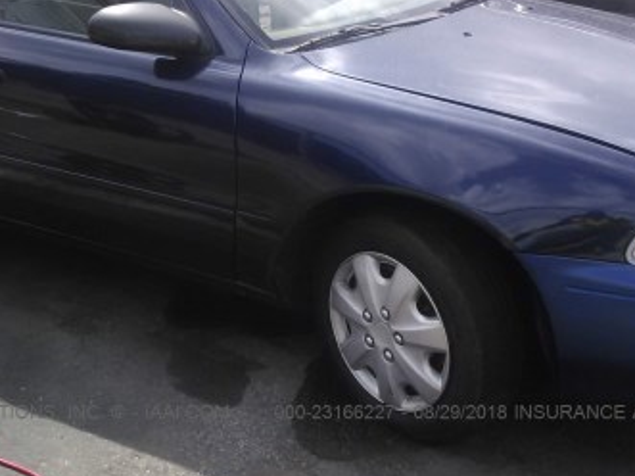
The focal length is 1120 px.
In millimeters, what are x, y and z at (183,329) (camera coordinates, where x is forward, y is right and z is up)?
(3841, -460, -311)

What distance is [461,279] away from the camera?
289 cm

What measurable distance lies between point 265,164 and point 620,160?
3.16ft

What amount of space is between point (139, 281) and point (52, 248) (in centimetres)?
46

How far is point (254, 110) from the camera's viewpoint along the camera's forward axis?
124 inches

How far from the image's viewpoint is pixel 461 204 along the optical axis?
2.82 meters

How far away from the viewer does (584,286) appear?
2.74 meters

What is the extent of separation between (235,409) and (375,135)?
3.13 feet

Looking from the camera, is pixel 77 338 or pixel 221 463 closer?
pixel 221 463

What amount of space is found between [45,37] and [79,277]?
41.3 inches

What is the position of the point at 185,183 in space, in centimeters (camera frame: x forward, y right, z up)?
(333, -39, 16)

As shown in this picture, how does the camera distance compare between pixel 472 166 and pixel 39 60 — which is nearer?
pixel 472 166

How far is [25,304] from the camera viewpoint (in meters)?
4.04

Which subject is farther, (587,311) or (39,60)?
(39,60)

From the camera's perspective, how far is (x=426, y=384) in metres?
3.04

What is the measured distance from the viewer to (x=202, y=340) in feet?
12.3

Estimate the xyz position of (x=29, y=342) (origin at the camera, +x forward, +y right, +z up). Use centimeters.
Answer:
(376, -97, -35)

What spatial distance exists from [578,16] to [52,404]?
2.18 m

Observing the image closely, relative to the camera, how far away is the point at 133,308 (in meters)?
4.01

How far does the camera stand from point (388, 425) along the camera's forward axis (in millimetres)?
3179

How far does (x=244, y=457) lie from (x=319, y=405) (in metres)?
0.34
